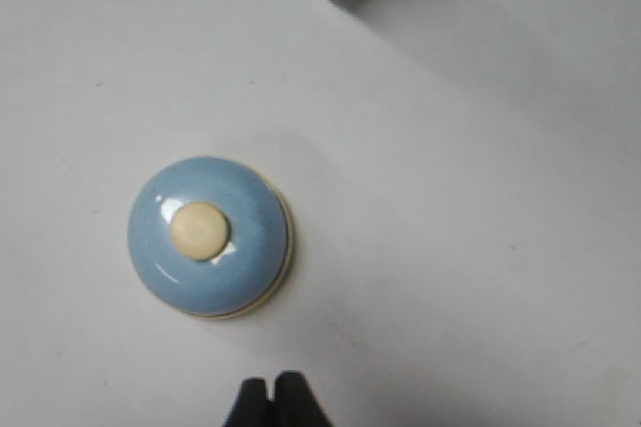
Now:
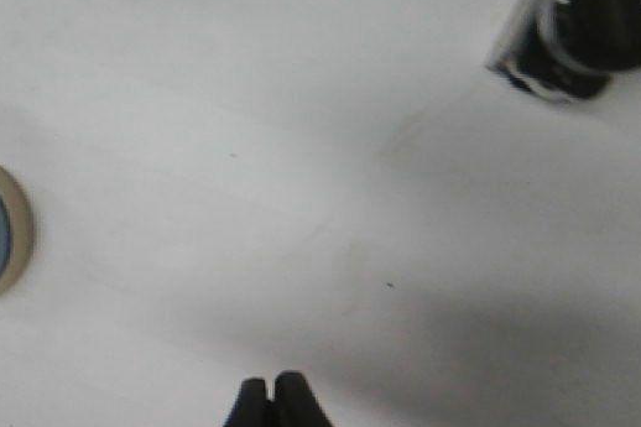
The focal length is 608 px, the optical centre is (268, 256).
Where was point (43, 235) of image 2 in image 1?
[300, 271]
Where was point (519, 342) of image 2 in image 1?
out of view
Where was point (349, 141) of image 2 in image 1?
[636, 270]
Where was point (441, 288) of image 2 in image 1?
out of view
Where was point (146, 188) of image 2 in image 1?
[420, 255]
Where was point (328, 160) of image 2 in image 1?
[611, 281]
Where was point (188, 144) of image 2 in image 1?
[476, 226]
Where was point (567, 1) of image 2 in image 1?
out of view
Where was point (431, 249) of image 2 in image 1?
out of view
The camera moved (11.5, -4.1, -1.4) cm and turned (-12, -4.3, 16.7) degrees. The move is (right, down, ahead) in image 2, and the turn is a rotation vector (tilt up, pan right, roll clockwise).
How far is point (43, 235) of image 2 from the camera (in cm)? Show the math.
In image 1: (300, 271)
Lens distortion: small
Without the rotation = (300, 271) rotated by (12, 4.3, -16.7) degrees = (331, 127)
Disparity in x = 331 - 43 = 288 px
Pixels from centre = 331 - 268 = 63 px
Depth = (focal length * move right - pixels from centre * move ahead) / disparity = (608 * 11.5 - 63 * (-1.4)) / 288 = (6992 - (-88.2)) / 288 = 7080.2 / 288 = 24.6 cm
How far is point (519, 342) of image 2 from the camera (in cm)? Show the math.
In image 1: out of view, so can't triangulate
Depth by eye ≈ 23.6 cm
